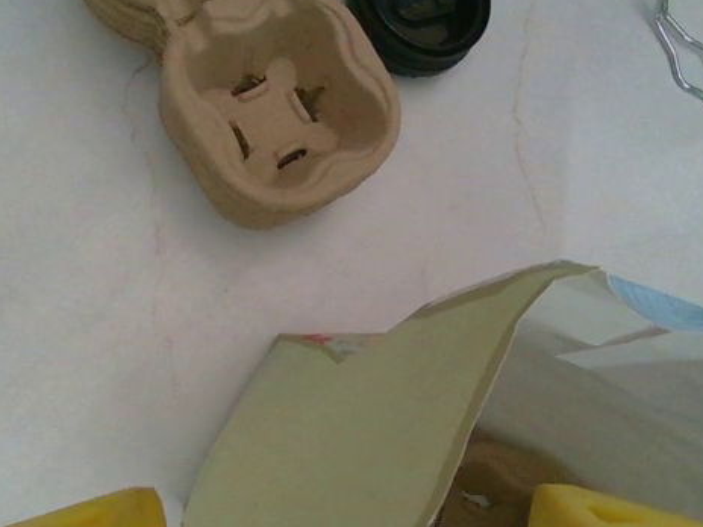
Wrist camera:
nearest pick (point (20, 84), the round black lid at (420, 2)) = point (20, 84)
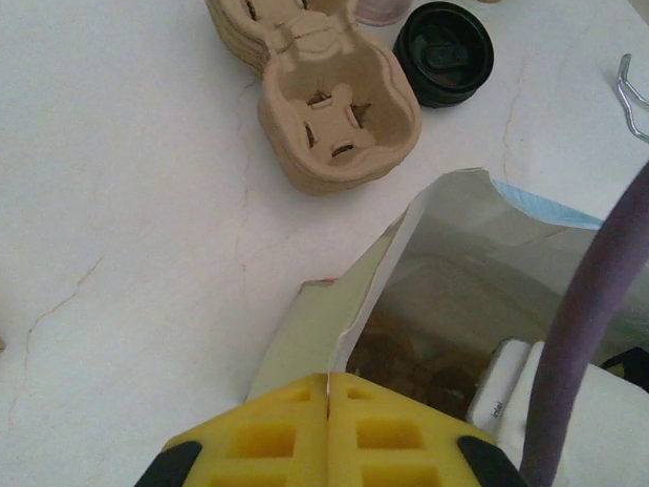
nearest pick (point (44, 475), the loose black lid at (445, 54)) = point (44, 475)
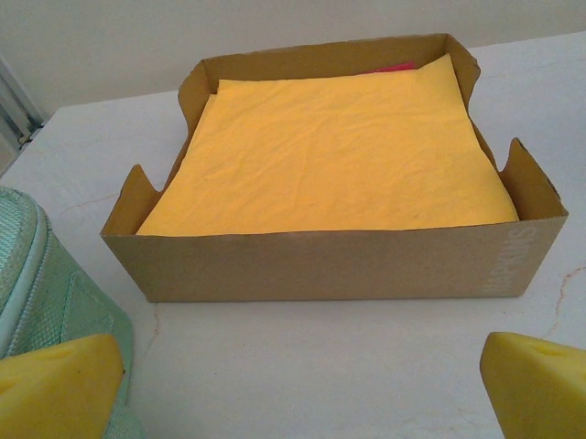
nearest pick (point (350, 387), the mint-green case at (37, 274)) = mint-green case at (37, 274)
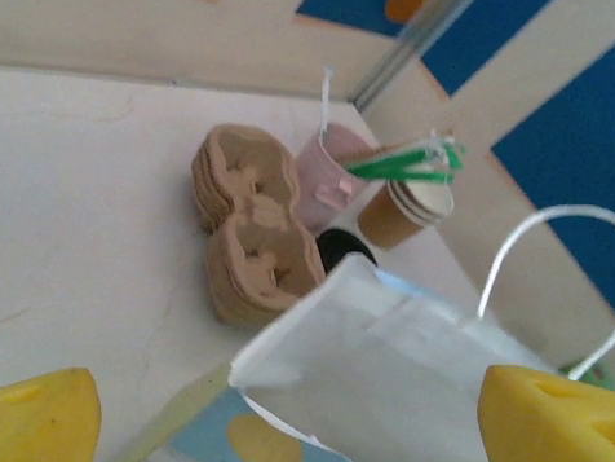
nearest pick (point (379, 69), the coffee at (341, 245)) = coffee at (341, 245)
